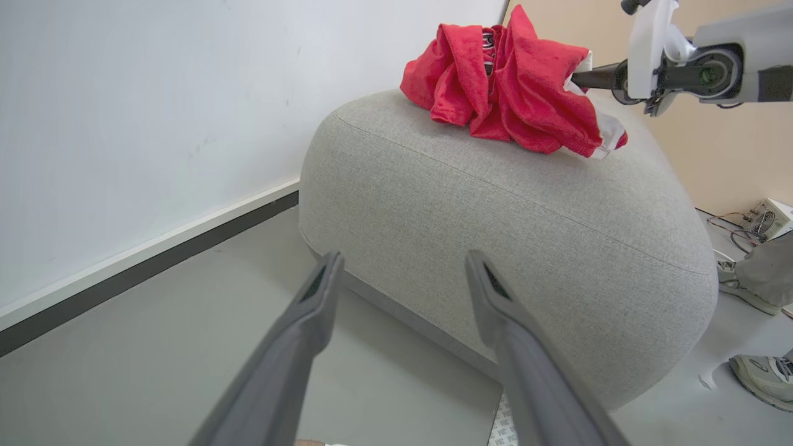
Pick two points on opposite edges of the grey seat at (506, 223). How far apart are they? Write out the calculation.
Actual size ≈ 52.0 cm
Edges: (303, 165), (717, 284)
Apparent size = √((717 − 303)² + (284 − 165)²) = 431 px
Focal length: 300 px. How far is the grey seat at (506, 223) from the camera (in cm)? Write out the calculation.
Depth = focal length × actual size / apparent size = 300 × 52.0 / 431 = 36.2 cm
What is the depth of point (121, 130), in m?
0.391
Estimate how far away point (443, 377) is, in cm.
49.0
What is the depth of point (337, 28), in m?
0.626
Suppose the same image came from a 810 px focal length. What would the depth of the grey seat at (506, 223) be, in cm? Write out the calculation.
Depth = focal length × actual size / apparent size = 810 × 52.0 / 431 = 97.7 cm
